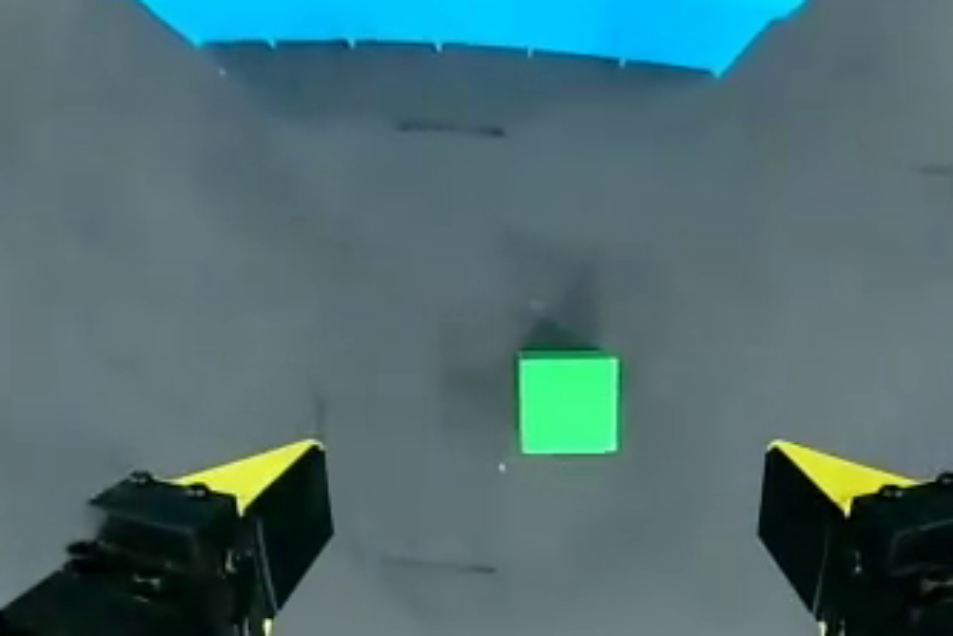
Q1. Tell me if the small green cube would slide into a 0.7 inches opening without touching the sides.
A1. no

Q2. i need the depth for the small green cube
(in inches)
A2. It's roughly 6.8 inches from the lens.

